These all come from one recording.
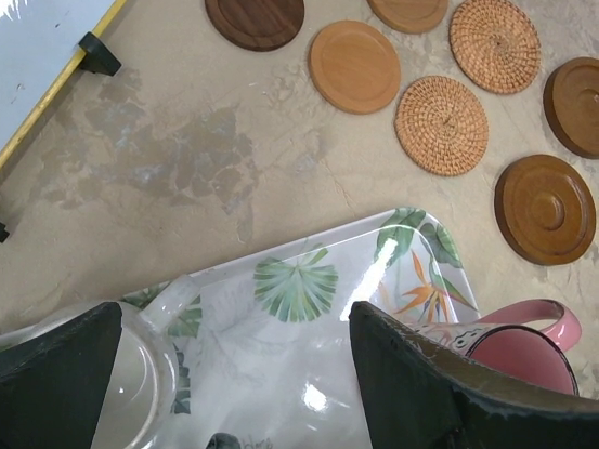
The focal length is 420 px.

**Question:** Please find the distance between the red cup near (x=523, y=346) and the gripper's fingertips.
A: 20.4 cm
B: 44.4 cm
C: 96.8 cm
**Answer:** A

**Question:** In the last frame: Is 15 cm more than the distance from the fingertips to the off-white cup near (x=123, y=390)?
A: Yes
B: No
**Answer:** A

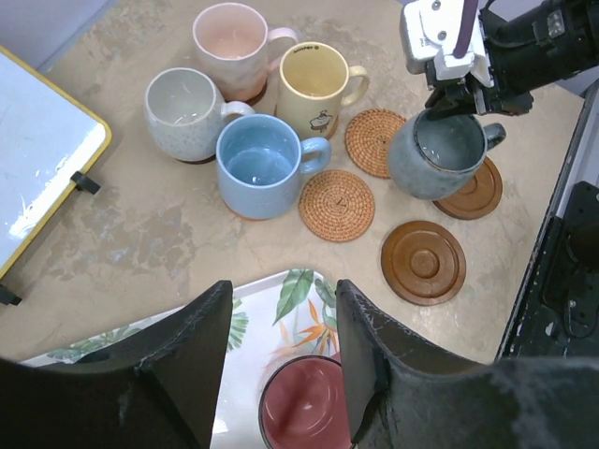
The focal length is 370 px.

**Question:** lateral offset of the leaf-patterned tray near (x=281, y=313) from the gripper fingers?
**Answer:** left 1.8 cm

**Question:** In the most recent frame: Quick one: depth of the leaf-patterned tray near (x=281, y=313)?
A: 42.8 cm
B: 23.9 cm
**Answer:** A

